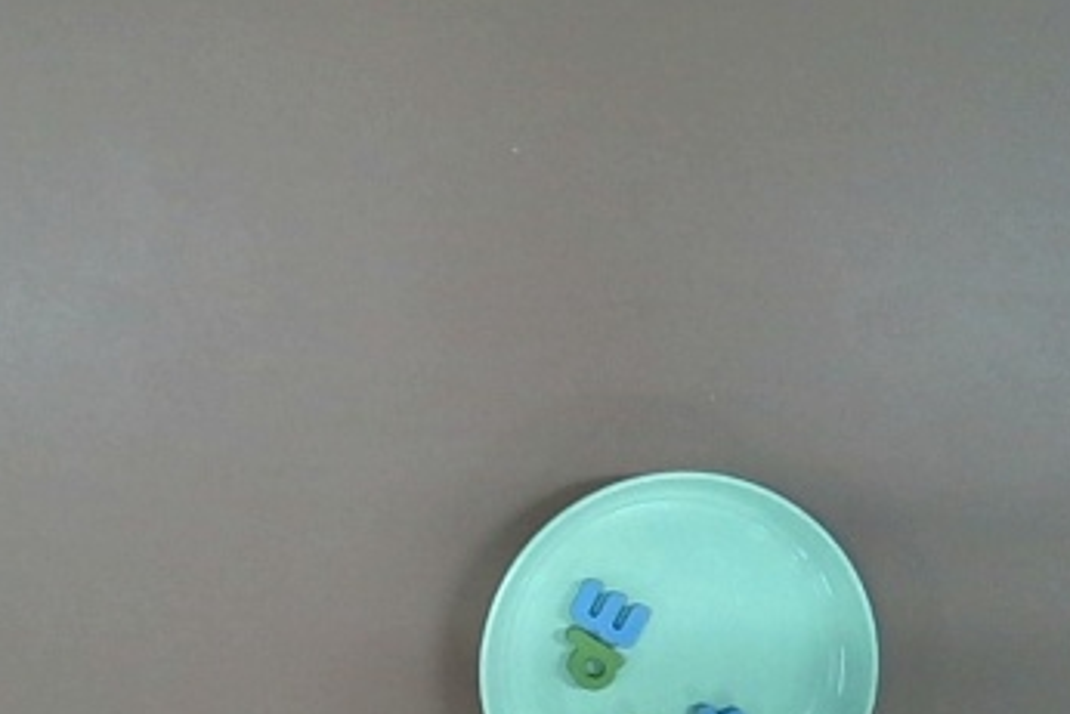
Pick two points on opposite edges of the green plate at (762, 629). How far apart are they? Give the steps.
Physical size ~ 19.8 cm
Edge pixels: (480, 669), (876, 669)
Size in pixels = 876 - 480 = 396 px
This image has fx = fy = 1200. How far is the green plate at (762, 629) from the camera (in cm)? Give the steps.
Depth = focal length * physical size / size in pixels = 1200 * 19.8 / 396 = 60.0 cm
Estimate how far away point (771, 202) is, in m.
0.603
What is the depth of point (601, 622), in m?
0.608
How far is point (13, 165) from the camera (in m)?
0.601
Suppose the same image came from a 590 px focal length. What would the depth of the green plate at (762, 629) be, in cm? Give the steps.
Depth = focal length * physical size / size in pixels = 590 * 19.8 / 396 = 29.5 cm
